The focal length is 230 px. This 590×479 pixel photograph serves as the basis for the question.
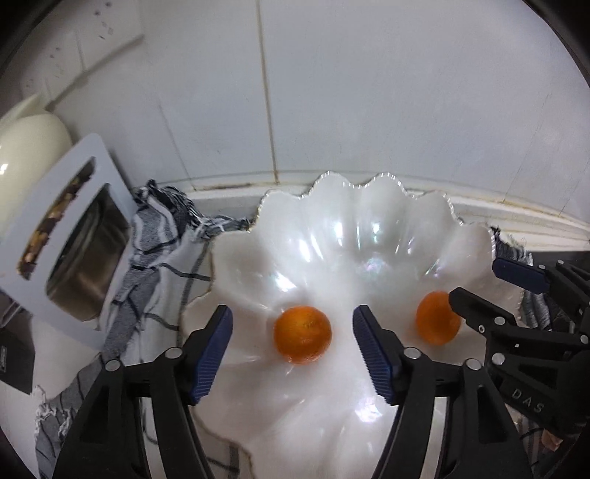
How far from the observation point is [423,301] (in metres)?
0.16

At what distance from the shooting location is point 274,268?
19.6 centimetres

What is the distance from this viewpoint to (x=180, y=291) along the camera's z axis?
220 mm

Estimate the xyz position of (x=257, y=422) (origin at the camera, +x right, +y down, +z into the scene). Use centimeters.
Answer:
(-2.3, 11.2, 11.5)

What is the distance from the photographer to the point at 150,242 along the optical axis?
0.22 m

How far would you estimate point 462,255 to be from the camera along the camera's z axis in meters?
0.19

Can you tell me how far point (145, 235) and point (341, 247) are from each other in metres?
0.21

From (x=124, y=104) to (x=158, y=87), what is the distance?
0.05 m

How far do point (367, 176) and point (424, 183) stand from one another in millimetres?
75

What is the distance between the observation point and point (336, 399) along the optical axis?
14.9 centimetres

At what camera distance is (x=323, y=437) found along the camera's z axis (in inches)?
4.87

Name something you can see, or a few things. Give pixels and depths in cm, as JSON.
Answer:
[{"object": "scalloped bowl", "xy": [369, 206], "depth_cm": 22.0}]

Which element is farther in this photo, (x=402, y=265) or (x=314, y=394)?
(x=402, y=265)

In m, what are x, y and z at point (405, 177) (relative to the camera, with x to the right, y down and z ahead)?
(0.132, -0.085, 0.231)

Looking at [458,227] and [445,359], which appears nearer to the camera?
[445,359]

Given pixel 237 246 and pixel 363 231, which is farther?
pixel 363 231

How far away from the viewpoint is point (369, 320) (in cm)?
9.8

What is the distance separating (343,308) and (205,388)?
0.15m
